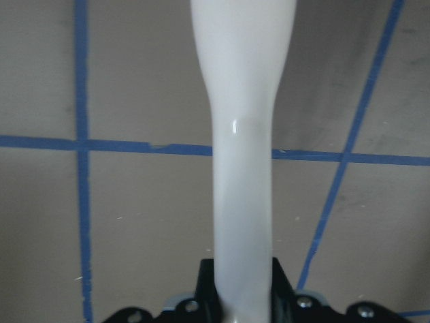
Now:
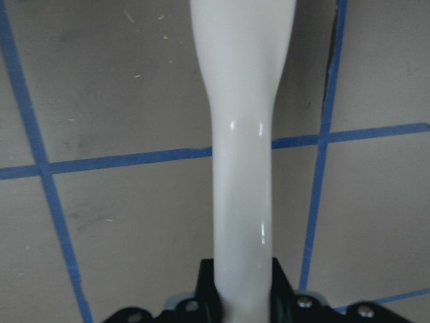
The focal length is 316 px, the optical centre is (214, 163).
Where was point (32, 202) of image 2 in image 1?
[321, 182]
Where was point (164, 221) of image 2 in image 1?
[395, 213]
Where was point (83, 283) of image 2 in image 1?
[314, 255]
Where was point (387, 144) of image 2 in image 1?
out of view
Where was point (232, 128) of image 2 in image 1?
moved
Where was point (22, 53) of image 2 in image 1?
[384, 68]
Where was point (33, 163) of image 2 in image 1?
[341, 151]
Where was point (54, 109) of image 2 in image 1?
[378, 112]
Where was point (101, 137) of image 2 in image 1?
[394, 139]
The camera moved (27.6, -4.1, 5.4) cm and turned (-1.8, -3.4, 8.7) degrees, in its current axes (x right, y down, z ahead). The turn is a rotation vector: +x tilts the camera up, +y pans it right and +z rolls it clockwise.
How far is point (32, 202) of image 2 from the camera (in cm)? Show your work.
Match in image 1: (321, 182)
Lens distortion: small
With the camera's turn undone = (321, 182) rotated by (1.8, 3.4, -8.7) degrees = (343, 154)
Parallax in x = 343 - 32 = 311 px
Pixels from centre = 343 - 214 = 129 px
Depth = (focal length * move right - pixels from centre * move ahead) / parallax = (316 * 27.6 - 129 * 5.4) / 311 = (8721.6 - 696.6) / 311 = 8025 / 311 = 25.8 cm
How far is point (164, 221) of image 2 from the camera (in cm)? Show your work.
Match in image 1: (395, 213)
Lens distortion: small
With the camera's turn undone = (395, 213) rotated by (1.8, 3.4, -8.7) degrees = (425, 174)
Parallax in x = 425 - 164 = 261 px
Pixels from centre = 425 - 214 = 211 px
Depth = (focal length * move right - pixels from centre * move ahead) / parallax = (316 * 27.6 - 211 * 5.4) / 261 = (8721.6 - 1139.4) / 261 = 7582.2 / 261 = 29.1 cm
